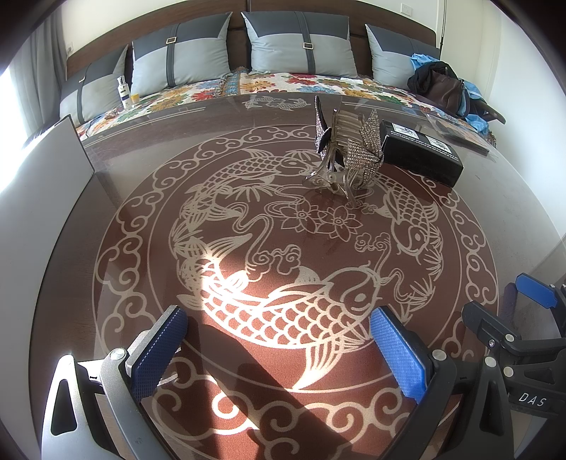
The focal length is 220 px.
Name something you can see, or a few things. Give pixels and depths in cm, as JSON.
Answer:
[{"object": "black box", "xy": [422, 153], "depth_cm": 17.1}, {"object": "small bottle", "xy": [123, 90], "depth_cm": 59.3}, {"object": "rhinestone bow hair clip", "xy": [345, 150], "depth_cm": 13.8}]

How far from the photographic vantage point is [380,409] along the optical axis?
0.245ft

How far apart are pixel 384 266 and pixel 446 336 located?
0.206 feet

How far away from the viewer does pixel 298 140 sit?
21.4cm

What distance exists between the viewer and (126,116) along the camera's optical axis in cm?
58.9

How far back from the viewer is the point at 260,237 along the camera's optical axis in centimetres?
13.7

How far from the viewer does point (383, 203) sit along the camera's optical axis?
0.16 metres

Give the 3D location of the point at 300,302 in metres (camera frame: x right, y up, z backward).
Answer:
(0.012, -0.031, -0.112)

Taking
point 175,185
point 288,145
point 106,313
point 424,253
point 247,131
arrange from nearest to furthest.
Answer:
point 106,313 → point 424,253 → point 175,185 → point 288,145 → point 247,131

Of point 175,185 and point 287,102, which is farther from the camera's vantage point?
point 287,102

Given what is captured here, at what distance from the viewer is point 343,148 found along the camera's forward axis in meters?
0.14

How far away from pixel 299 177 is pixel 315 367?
5.55 inches

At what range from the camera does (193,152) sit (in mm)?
207

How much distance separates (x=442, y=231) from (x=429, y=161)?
0.09m

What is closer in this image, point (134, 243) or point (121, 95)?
point (134, 243)

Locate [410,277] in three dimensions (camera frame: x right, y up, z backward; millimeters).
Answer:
(84, -21, -118)

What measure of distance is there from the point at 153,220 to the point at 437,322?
0.21 metres

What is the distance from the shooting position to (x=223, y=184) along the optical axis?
6.69 inches
